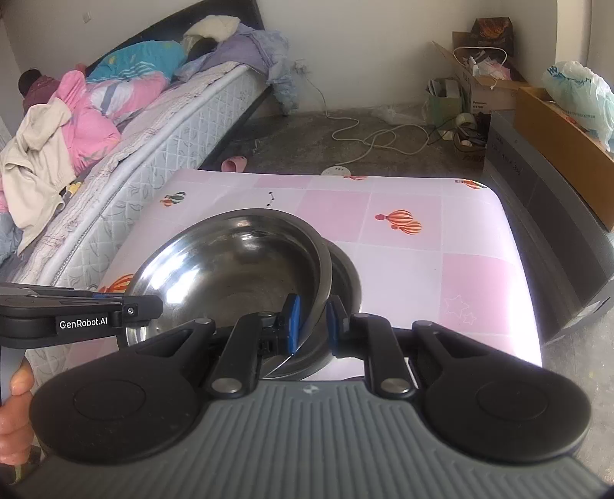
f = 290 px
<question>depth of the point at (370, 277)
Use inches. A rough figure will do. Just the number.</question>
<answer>12</answer>
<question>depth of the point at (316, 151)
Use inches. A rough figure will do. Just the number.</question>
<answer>55</answer>
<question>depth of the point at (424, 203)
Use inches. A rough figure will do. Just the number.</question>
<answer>14</answer>
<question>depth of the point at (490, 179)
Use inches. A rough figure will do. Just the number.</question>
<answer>30</answer>
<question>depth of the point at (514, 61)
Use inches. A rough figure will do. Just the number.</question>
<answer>35</answer>
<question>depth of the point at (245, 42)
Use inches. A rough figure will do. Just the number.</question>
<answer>46</answer>
